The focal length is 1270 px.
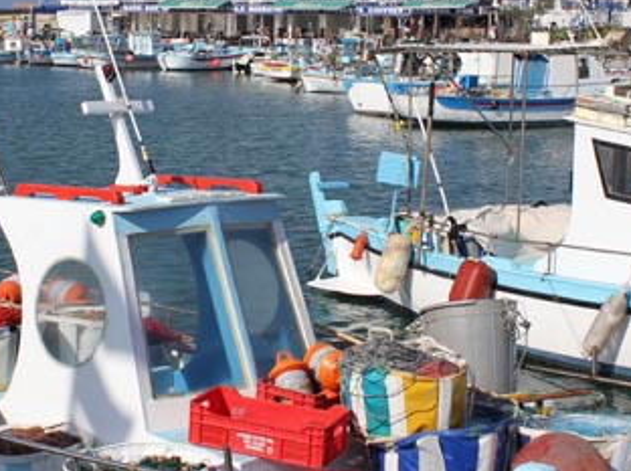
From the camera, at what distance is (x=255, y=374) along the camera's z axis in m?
9.42

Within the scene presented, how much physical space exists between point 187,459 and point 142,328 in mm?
979

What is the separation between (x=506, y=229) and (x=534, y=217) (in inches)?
19.4

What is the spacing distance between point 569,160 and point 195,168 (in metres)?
12.9

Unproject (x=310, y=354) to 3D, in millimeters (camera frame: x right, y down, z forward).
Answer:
(-38, 876, 9474)

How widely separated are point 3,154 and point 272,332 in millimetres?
33248

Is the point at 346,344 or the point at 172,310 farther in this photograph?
the point at 346,344

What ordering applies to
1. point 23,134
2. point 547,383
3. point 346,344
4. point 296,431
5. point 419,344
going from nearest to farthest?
point 296,431 → point 419,344 → point 346,344 → point 547,383 → point 23,134

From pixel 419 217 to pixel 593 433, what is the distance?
32.0ft

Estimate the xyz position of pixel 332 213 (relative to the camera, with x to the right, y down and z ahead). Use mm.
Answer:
(285, -373, 21155)

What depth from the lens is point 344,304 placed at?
20412 mm

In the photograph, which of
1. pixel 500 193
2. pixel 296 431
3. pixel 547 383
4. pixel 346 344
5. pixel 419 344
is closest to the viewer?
pixel 296 431

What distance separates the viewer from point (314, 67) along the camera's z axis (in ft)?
258

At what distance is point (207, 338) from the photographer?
9276 millimetres

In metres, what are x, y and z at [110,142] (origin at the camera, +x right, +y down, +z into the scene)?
(-7.37, -3.34, 45.54)

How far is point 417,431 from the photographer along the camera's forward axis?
858cm

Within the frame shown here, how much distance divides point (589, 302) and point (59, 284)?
9041 mm

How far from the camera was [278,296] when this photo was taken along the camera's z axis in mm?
9748

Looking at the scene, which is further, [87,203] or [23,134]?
[23,134]

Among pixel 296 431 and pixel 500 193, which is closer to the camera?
pixel 296 431

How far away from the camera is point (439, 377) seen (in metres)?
8.55

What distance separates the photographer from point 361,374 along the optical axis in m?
8.64

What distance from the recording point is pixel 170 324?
915cm
